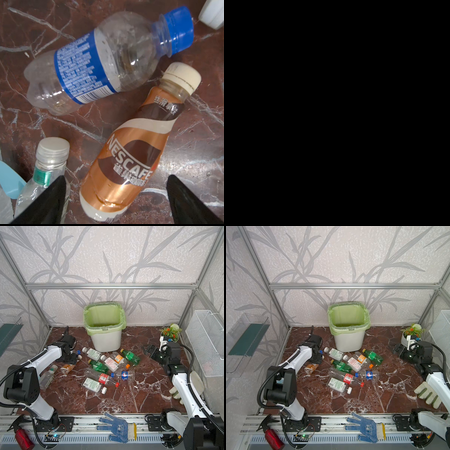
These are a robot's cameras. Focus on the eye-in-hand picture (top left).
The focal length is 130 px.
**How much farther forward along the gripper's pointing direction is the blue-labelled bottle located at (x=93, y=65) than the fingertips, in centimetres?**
approximately 4.4 centimetres

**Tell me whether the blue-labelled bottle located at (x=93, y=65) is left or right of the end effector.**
left

